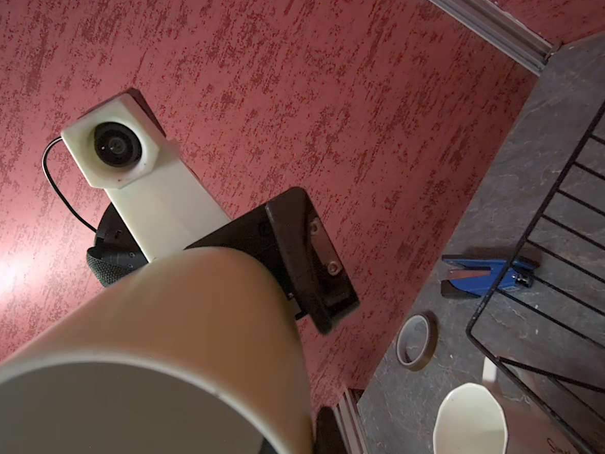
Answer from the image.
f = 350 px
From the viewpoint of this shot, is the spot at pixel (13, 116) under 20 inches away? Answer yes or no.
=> No.
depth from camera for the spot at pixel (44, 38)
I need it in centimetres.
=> 58.7
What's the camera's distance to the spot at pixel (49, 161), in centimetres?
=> 62.4
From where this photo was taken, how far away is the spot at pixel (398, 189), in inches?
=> 27.3
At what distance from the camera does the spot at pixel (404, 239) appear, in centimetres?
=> 71.6
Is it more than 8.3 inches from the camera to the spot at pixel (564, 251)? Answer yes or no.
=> Yes.
